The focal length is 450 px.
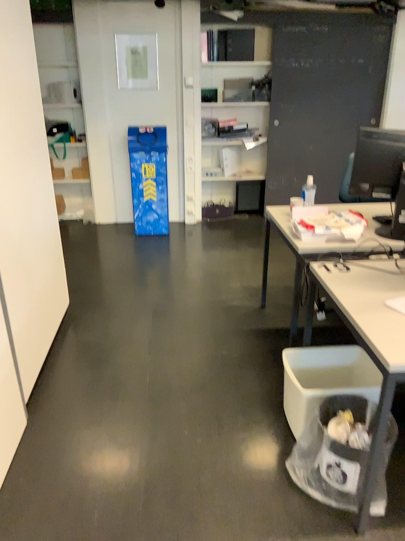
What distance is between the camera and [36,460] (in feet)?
6.35

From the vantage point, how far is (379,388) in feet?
4.72

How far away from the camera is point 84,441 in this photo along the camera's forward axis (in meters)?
2.04

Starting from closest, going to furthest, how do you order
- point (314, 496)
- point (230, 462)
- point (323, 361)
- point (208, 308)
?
1. point (314, 496)
2. point (230, 462)
3. point (323, 361)
4. point (208, 308)

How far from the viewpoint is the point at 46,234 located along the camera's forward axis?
264cm

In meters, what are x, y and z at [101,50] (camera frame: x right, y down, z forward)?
(-1.00, -2.13, 4.48)

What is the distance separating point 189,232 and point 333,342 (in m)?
2.35

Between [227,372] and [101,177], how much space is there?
10.4ft

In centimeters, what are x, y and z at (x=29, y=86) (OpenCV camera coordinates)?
(-91, -94, 238)

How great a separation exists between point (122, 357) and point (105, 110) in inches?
119

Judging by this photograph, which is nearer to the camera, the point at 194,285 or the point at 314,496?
the point at 314,496

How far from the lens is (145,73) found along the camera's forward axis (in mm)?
4574

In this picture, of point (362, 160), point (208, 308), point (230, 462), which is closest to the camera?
point (230, 462)

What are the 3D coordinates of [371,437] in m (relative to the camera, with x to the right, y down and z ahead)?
(0.59, 0.60, 1.55)

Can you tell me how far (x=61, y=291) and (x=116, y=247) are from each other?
159cm

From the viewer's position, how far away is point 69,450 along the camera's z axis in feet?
6.53

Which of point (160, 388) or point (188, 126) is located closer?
point (160, 388)

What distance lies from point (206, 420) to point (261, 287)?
4.04 ft

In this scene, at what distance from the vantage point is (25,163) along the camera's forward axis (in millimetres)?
2250

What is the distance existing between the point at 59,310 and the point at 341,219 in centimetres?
182

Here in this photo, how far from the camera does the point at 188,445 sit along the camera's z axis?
79.2 inches

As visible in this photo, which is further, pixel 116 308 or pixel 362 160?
pixel 116 308

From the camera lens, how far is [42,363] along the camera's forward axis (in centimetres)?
256
